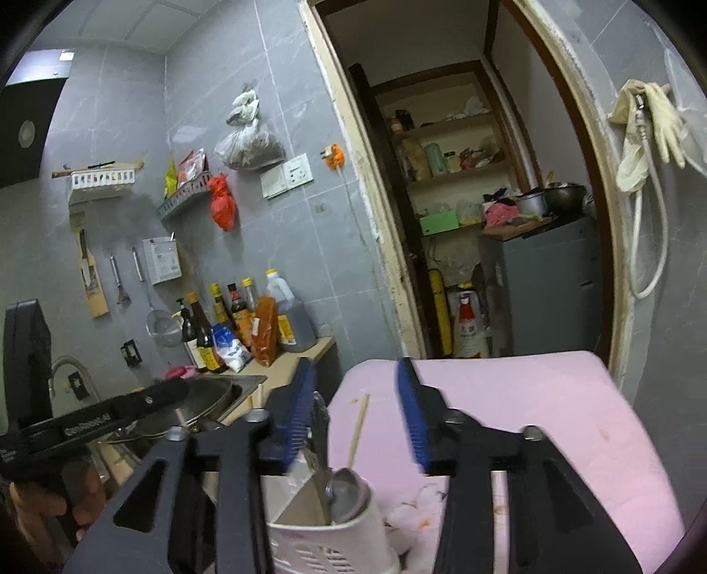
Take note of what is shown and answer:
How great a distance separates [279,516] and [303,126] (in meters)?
0.843

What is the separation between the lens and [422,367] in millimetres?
495

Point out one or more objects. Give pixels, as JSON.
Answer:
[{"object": "holder", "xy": [327, 545]}]

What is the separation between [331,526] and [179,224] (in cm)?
113.2

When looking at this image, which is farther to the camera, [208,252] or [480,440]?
[208,252]

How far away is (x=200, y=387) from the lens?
0.602 meters

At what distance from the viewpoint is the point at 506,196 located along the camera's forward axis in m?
1.568

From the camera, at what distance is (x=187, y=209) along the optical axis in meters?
0.871

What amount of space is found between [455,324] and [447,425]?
173.9cm

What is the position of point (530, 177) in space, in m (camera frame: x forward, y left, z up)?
(1.402, -1.199, 0.784)

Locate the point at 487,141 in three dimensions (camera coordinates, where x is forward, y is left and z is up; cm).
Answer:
(156.2, -98.6, 111.0)

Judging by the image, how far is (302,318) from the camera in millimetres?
784

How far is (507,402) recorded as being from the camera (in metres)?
0.325

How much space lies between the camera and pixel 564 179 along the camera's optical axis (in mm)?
961

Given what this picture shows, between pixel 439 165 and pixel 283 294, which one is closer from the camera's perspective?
pixel 283 294

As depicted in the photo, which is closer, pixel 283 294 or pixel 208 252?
pixel 283 294

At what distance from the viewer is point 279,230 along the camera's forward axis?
79.5 centimetres

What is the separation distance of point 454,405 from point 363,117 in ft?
2.547
